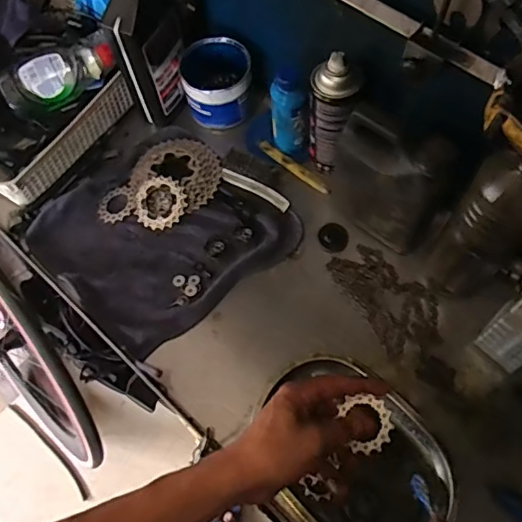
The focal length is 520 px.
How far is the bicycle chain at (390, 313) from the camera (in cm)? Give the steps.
Endpoints: (337, 257), (417, 366)
Physical size: about 17.1 cm
Size in the image = sqrt((417 - 337)^2 + (366 - 257)^2) = 135 px
Distance from the camera = focal length * physical size / size in the image = 520 * 17.1 / 135 = 65.9 cm
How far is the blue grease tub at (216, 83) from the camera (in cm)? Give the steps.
Endpoints: (219, 36), (219, 130)
Physical size: about 13.9 cm
Size in the image = 130 - 36 = 94 px
Distance from the camera = focal length * physical size / size in the image = 520 * 13.9 / 94 = 76.9 cm
